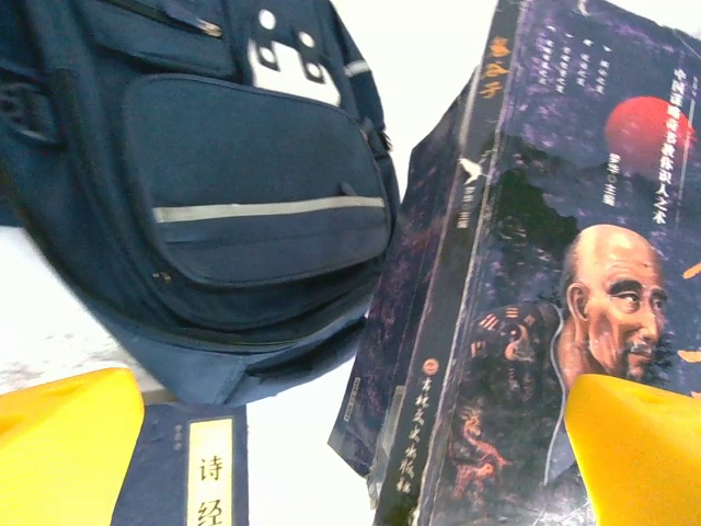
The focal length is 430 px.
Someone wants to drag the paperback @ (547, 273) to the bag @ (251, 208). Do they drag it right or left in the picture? left
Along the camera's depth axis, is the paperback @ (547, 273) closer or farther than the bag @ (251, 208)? closer
